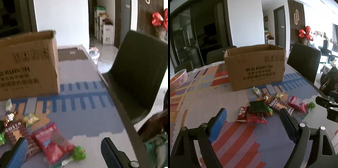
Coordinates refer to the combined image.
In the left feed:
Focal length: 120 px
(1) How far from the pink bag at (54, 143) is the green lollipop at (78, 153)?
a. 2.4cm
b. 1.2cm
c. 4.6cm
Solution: c.
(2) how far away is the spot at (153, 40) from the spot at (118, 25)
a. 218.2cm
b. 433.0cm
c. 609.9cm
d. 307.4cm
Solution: d.
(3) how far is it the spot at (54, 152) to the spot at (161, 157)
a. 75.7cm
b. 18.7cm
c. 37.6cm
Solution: c.
